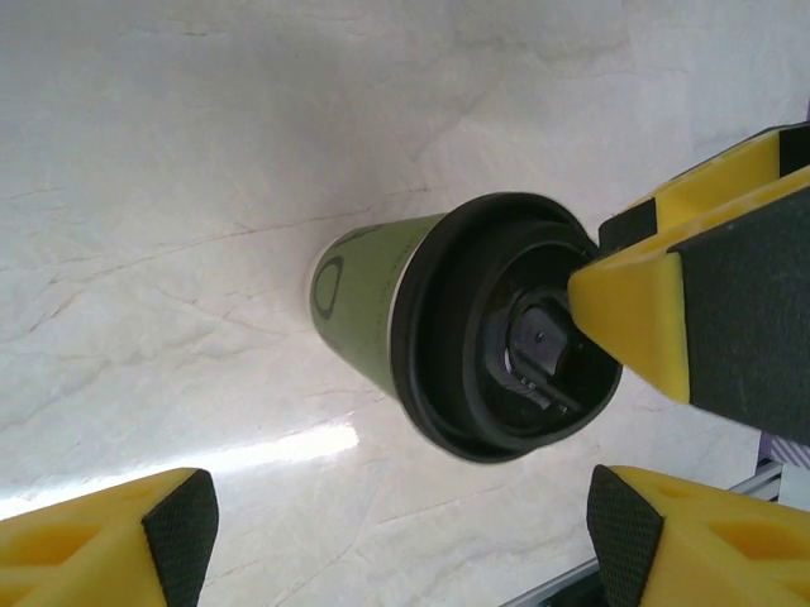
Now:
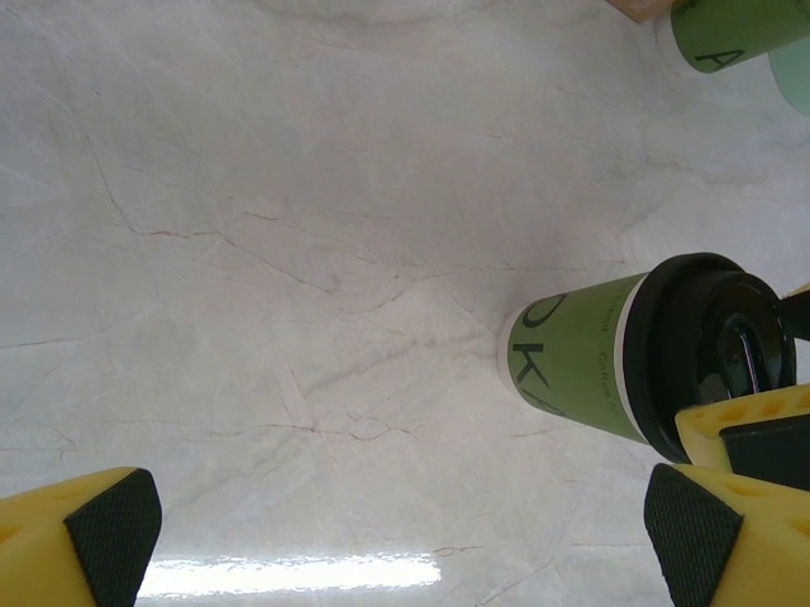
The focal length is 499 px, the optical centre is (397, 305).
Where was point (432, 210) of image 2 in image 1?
[98, 172]
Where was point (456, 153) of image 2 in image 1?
[126, 72]
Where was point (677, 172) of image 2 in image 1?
[503, 52]
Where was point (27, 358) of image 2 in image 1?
out of view
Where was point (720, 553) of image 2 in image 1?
on the gripper
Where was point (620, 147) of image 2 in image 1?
[414, 25]
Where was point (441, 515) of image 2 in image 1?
hidden
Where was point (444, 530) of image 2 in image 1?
hidden
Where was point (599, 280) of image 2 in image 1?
[390, 220]
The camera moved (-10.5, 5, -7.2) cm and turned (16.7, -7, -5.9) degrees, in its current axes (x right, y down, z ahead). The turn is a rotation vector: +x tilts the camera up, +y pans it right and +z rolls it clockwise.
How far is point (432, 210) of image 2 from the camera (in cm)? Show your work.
In image 1: (98, 172)
Lens distortion: small
With the camera's turn undone = (98, 172) rotated by (-16.7, 7, 5.9) degrees = (192, 300)
Shift in x = 192 - 432 = -240 px
Pixels from centre = 192 - 397 = -205 px
Depth = (focal length × move right - pixels from centre × move ahead) / shift = (499 × (-10.5) - (-205) × (-7.2)) / (-240) = (-5239.5 - 1476) / (-240) = -6715.5 / (-240) = 28.0 cm
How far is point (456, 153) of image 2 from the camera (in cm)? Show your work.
In image 1: (126, 72)
Lens distortion: small
With the camera's turn undone = (126, 72) rotated by (-16.7, 7, 5.9) degrees = (235, 220)
Shift in x = 235 - 456 = -221 px
Pixels from centre = 235 - 397 = -162 px
Depth = (focal length × move right - pixels from centre × move ahead) / shift = (499 × (-10.5) - (-162) × (-7.2)) / (-221) = (-5239.5 - 1166.4) / (-221) = -6405.9 / (-221) = 29.0 cm
